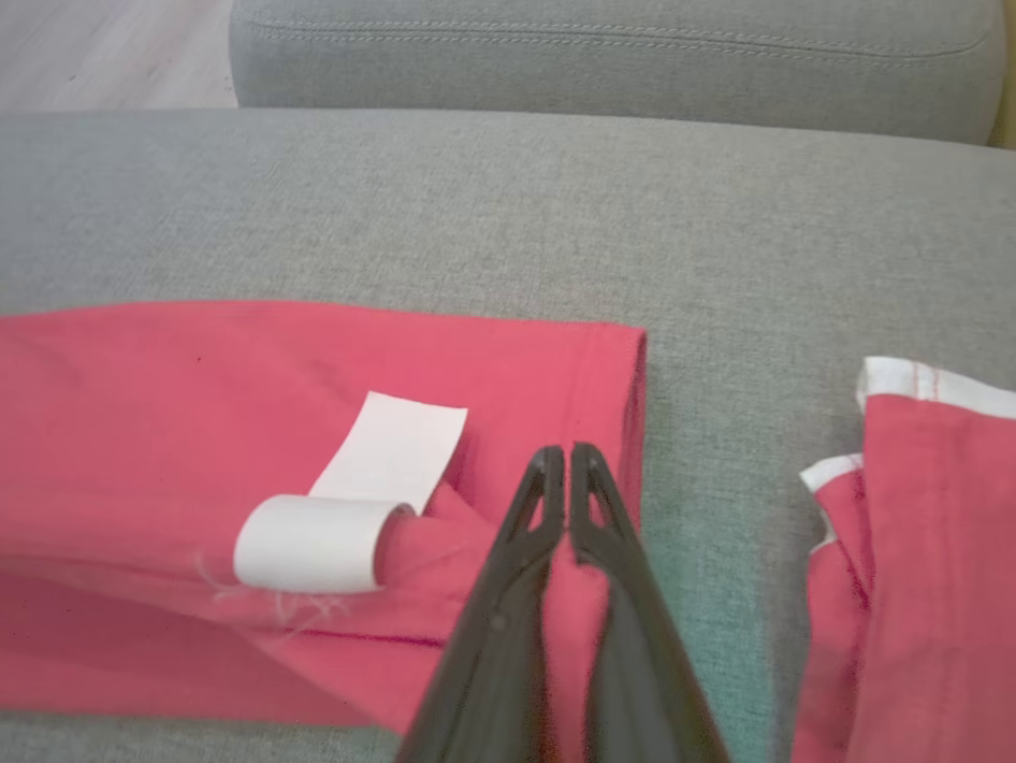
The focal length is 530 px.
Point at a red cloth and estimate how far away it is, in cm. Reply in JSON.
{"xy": [92, 431], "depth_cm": 13.7}
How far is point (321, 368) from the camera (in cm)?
15.4
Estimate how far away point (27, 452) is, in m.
0.132
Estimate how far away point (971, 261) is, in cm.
19.5
